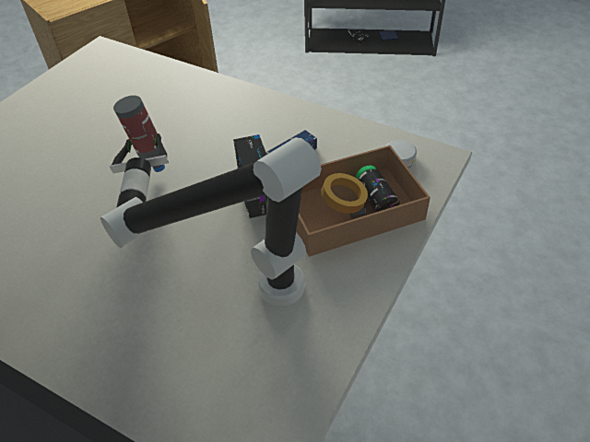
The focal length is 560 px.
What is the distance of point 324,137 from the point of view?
1.554m

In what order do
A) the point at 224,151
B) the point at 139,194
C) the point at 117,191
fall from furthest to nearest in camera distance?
the point at 224,151
the point at 117,191
the point at 139,194

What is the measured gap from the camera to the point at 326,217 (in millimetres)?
1347

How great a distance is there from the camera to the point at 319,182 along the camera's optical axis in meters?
1.405

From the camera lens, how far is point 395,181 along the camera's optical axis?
1.422m

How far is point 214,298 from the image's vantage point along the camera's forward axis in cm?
120.5

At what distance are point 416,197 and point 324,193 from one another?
225 millimetres

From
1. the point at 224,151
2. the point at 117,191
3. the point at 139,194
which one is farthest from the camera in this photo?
the point at 224,151

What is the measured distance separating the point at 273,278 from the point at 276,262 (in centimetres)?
4.4

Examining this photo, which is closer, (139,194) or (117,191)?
(139,194)

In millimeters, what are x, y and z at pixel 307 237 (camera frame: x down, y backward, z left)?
(35, -1229, -27)

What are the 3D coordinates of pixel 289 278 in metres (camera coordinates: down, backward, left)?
(0.118, -1.155, 0.012)

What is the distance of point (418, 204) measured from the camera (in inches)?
50.56

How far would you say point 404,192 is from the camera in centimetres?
139.5

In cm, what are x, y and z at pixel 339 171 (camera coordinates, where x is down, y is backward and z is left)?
(-12.3, -140.4, -11.2)

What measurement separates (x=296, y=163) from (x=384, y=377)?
3.890ft

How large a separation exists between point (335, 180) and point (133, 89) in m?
0.776

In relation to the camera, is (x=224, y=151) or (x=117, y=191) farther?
(x=224, y=151)

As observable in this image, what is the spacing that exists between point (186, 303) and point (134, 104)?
47.3 cm

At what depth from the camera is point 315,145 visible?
59.55 inches

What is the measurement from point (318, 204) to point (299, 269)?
228 mm

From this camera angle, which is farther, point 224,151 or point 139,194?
point 224,151

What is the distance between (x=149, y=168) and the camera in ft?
4.254
